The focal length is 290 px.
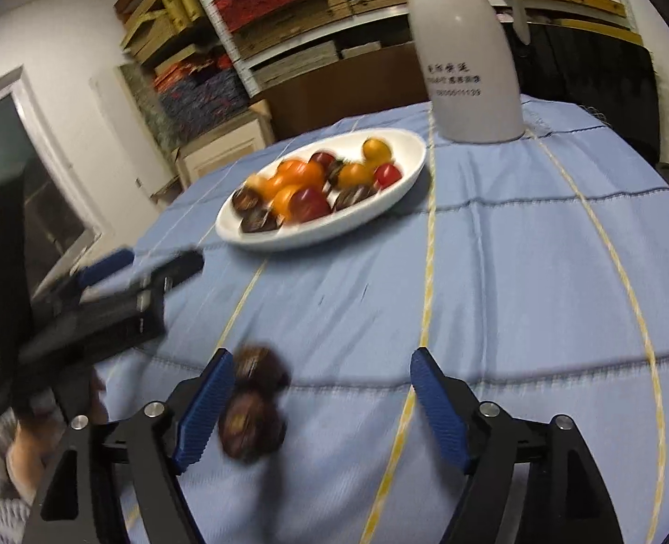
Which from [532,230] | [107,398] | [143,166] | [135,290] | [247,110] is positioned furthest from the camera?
[143,166]

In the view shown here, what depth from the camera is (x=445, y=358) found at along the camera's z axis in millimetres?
144

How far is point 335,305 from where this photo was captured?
0.20 m

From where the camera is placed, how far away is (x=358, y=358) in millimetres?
165

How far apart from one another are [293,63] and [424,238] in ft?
3.94

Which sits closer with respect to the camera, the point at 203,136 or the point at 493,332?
the point at 493,332

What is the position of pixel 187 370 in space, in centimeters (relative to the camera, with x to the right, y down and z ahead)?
(-12.2, 8.2, 20.5)

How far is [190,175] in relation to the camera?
136.1 centimetres

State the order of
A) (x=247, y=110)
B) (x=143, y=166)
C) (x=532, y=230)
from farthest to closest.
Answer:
(x=143, y=166) → (x=247, y=110) → (x=532, y=230)

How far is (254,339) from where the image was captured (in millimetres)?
206

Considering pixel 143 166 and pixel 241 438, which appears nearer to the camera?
pixel 241 438

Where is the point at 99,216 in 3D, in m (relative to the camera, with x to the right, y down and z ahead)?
(-1.145, -0.279, 1.028)

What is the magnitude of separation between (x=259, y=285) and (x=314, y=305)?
68 millimetres

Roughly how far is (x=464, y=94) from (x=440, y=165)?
10.8cm

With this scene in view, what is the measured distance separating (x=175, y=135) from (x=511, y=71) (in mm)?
1716

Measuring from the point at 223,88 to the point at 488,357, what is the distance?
154.9 cm

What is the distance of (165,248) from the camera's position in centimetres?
43.1

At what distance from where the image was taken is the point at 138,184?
120.1cm

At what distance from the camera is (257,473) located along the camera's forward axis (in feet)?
0.41

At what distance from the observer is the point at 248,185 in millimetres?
346

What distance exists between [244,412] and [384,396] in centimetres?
7.6

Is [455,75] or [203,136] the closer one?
[455,75]

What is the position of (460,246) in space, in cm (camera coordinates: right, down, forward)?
(9.5, -1.9, 20.2)
